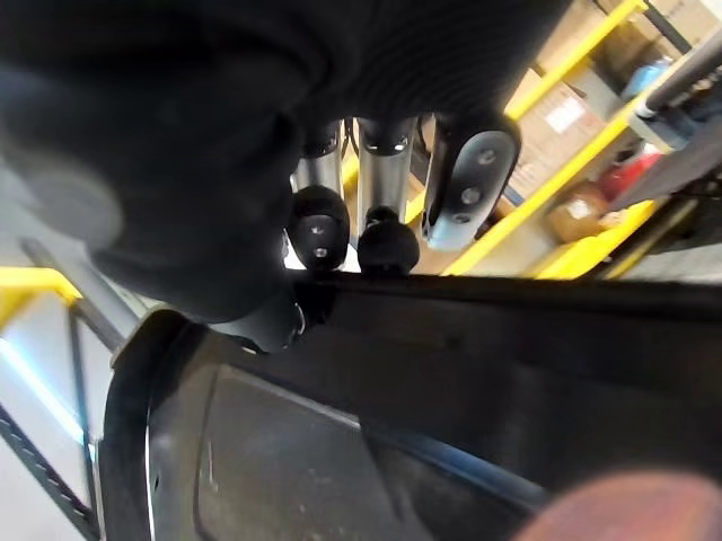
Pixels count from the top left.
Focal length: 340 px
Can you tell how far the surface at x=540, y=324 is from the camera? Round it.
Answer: 3 inches
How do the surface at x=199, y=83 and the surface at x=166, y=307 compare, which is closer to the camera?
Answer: The surface at x=199, y=83
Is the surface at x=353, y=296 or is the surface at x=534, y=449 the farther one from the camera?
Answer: The surface at x=353, y=296
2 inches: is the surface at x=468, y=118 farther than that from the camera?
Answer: Yes
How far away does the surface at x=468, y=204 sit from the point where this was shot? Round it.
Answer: 4 inches
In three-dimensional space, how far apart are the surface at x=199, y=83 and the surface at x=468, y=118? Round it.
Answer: 2 inches
